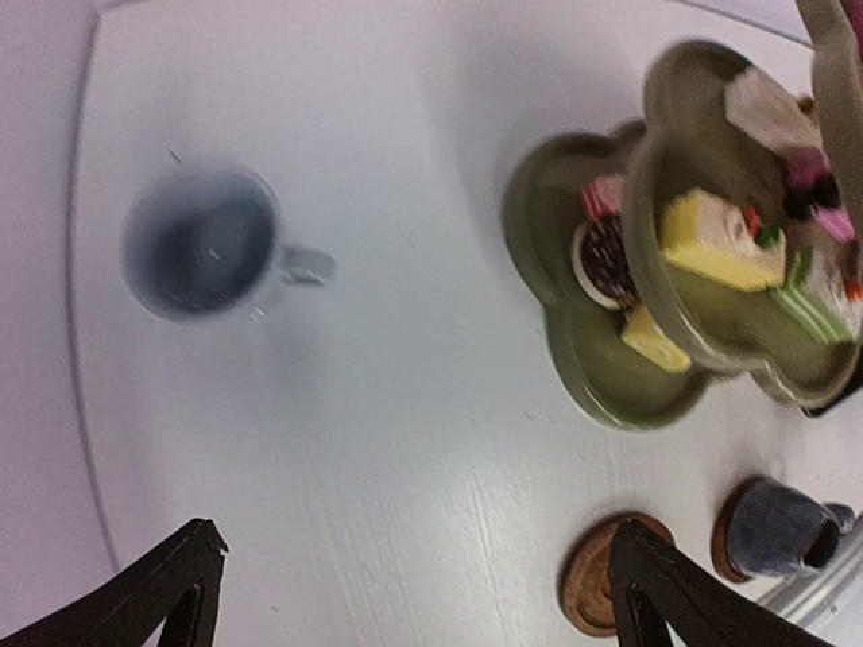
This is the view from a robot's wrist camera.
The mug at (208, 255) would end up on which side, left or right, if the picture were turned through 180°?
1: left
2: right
2
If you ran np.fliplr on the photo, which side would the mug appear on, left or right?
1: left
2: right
2
